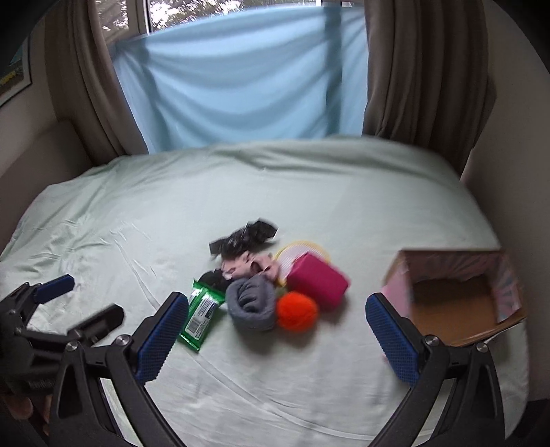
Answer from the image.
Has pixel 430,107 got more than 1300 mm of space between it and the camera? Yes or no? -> no
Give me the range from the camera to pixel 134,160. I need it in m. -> roughly 0.819 m
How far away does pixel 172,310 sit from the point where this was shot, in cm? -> roughly 9.5 cm
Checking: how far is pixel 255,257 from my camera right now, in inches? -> roughly 16.3 in
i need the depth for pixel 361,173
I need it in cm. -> roughly 58.7 cm
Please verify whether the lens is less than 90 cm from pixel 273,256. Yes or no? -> yes
